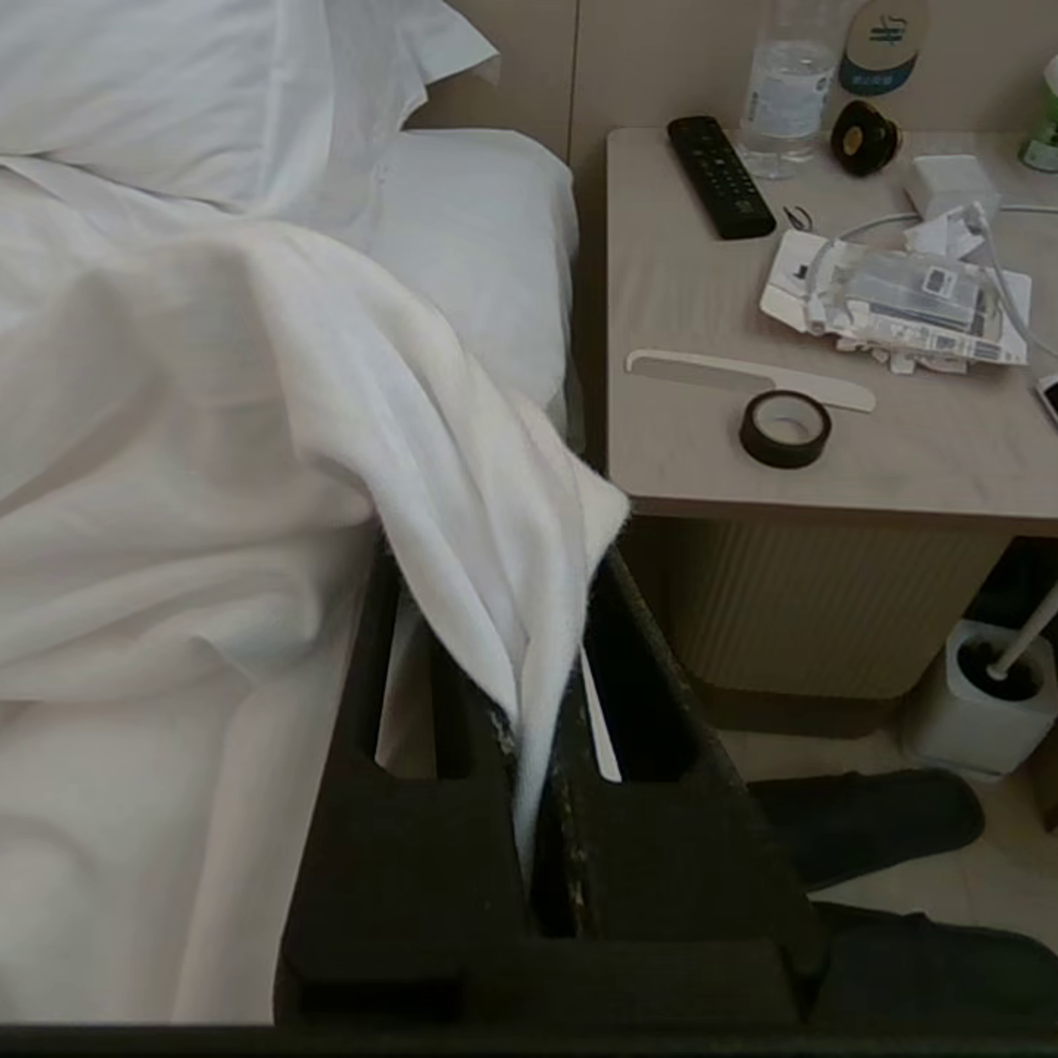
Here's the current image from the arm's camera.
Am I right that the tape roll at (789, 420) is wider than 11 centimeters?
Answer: no
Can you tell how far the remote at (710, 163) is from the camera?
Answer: 83.6 centimeters, roughly.
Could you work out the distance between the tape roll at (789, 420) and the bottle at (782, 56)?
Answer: roughly 35.2 centimeters
